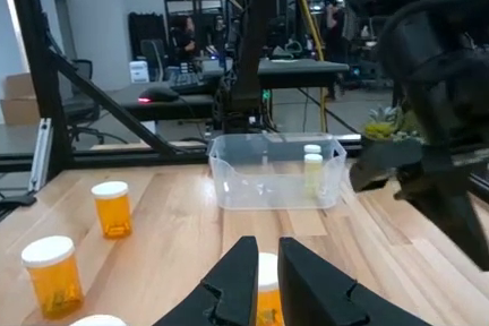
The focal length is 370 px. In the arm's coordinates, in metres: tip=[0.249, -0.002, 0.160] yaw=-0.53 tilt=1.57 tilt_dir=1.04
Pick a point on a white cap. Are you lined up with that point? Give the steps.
White cap: pixel (49, 251)
Spot straight below the gripper: below the picture
Gap right in the picture ≈ -0.183 m
Gap up in the picture ≈ 0.195 m
Picture right, in the arm's axes = (cos(yaw), sin(yaw)) = (cos(-0.53), sin(-0.53)) = (0.863, -0.506)
Picture up, in the arm's axes = (-sin(yaw), cos(yaw)) = (0.506, 0.863)
Move = gap right × picture right + gap up × picture up = -0.183 × (0.863, -0.506) + 0.195 × (0.506, 0.863) = (-0.059, 0.261) m
Goal = tip + move = (0.249, -0.002) + (-0.059, 0.261) = (0.190, 0.259) m
Distance to move = √((-0.059)² + 0.261²) = 0.268 m
Lined up (within 0.02 m)? 0.268 ≥ 0.02, so no
